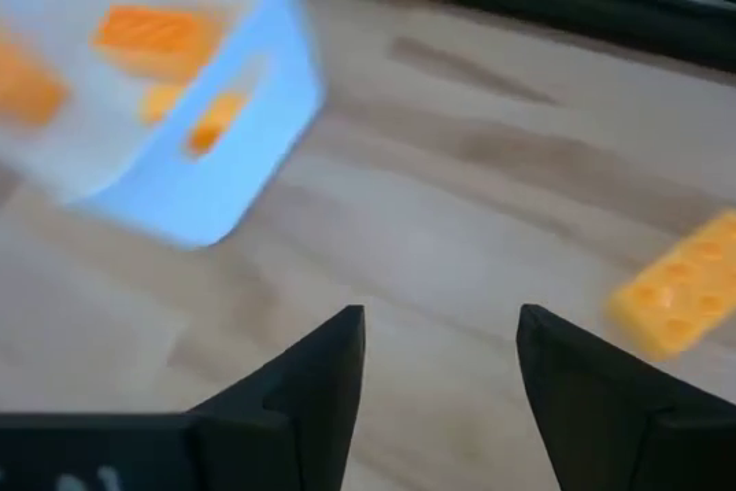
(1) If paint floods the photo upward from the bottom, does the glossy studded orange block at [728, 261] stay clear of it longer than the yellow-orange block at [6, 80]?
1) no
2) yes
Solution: 1
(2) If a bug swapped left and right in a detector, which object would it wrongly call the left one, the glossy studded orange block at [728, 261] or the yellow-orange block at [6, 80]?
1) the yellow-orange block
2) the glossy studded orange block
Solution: 2
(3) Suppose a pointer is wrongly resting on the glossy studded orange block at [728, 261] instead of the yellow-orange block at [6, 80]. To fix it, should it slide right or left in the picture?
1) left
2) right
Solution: 1
